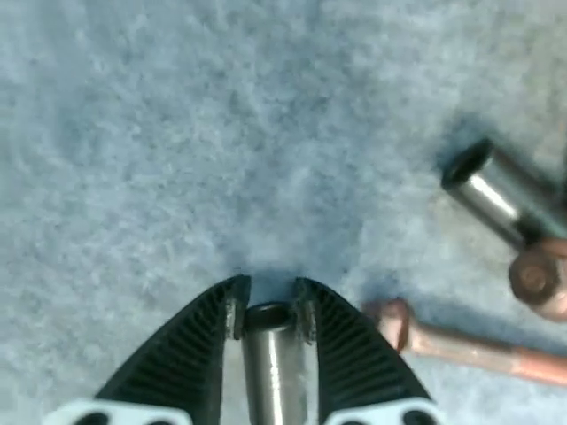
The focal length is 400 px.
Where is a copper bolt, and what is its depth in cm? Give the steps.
Location: (538, 270)
Opposite edges: (538, 243), (538, 313)
Size in the image = 313 − 243 = 70 px
True size ≈ 1.7 cm
Distance from the camera = focal length × true size / size in the image = 400 × 1.7 / 70 = 9.7 cm
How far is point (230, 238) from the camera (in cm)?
11.6
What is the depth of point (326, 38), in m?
0.102
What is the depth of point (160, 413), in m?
0.073
